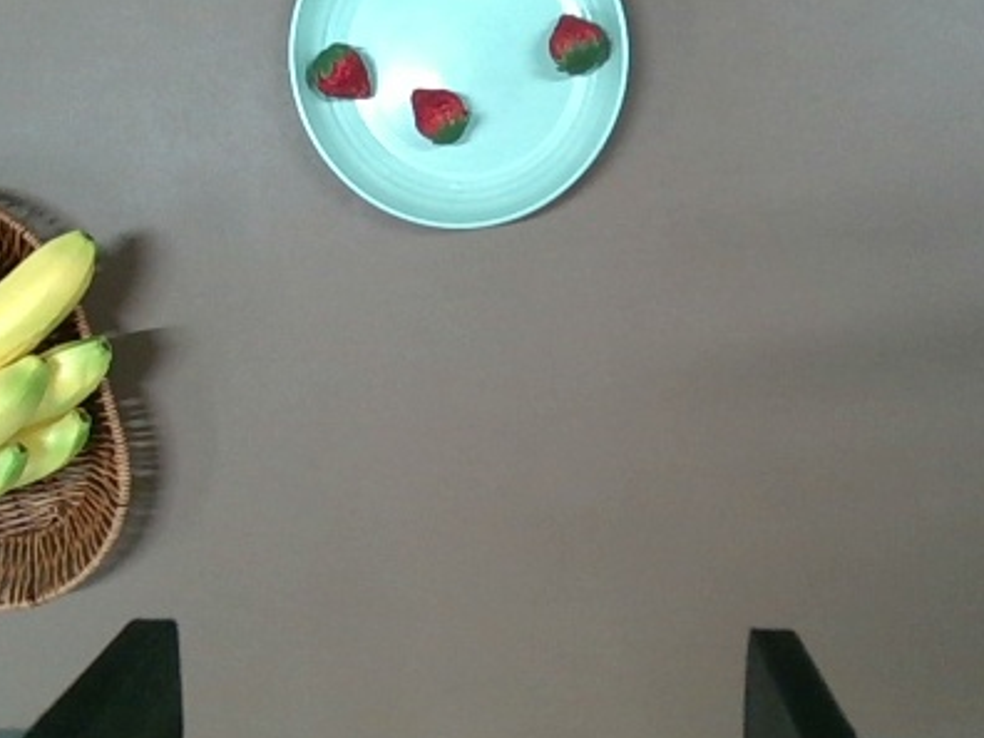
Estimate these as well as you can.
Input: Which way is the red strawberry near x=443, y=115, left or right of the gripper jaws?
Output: left
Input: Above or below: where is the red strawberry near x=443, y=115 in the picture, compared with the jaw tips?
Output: above
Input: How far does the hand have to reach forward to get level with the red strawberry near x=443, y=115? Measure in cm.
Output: approx. 41.0cm
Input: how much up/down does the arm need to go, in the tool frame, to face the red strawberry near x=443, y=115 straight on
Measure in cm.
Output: 14.5cm up
